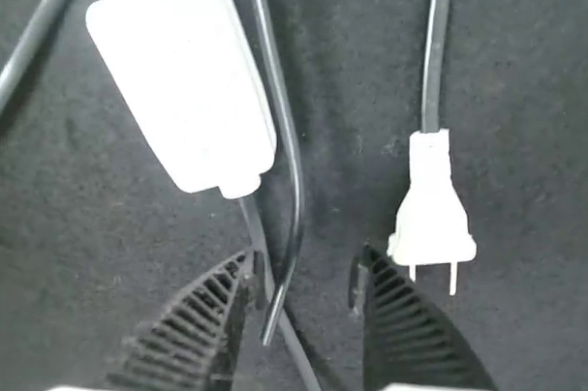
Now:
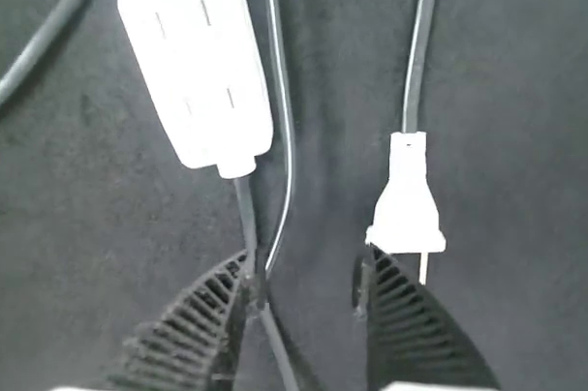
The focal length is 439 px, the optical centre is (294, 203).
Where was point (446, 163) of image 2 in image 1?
[472, 163]
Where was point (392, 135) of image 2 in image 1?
[411, 136]
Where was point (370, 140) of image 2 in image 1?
[385, 145]
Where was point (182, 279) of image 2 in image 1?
hidden
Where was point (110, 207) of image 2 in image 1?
[112, 233]
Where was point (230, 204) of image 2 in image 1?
[237, 223]
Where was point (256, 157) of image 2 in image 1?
[261, 175]
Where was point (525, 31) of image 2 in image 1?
[561, 9]
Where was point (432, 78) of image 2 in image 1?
[453, 72]
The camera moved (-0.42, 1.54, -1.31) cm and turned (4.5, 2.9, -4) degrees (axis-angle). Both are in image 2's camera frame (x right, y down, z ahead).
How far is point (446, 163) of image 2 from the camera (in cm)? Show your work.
In image 1: (472, 163)
Lens distortion: small
With the camera's turn undone = (472, 163) rotated by (-4.5, -2.9, 4) degrees = (447, 209)
Parallax in y = 209 - 163 = 46 px
Pixels from centre = 209 - 203 = 6 px
Depth = (focal length * move down - pixels from centre * move ahead) / parallax = (439 * 1.54 - 6 * (-1.31)) / 46 = (676.06 - (-7.86)) / 46 = 683.92 / 46 = 14.9 cm
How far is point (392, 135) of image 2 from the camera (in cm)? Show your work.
In image 1: (411, 136)
Lens distortion: small
With the camera's turn undone = (411, 136) rotated by (-4.5, -2.9, 4) degrees = (390, 179)
Parallax in y = 179 - 135 = 44 px
Pixels from centre = 179 - 203 = -24 px
Depth = (focal length * move down - pixels from centre * move ahead) / parallax = (439 * 1.54 - (-24) * (-1.31)) / 44 = (676.06 - 31.44) / 44 = 644.62 / 44 = 14.7 cm
